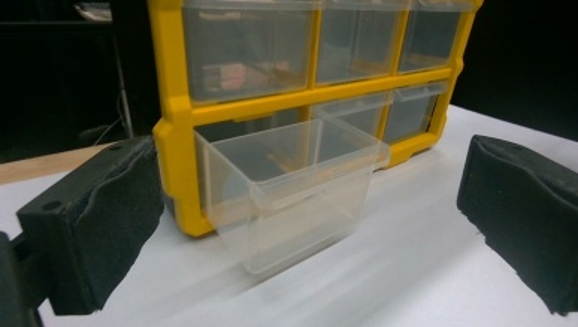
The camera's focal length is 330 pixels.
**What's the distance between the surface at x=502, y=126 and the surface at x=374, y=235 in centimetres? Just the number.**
46.2

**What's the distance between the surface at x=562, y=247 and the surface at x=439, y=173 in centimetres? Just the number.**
39.3

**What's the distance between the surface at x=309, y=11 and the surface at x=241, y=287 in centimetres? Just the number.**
23.1

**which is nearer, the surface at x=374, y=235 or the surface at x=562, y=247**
surface at x=562, y=247

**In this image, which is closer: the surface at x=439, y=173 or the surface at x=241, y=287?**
surface at x=241, y=287

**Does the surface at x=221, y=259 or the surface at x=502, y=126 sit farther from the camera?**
surface at x=502, y=126

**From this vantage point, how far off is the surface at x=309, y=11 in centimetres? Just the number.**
27.0

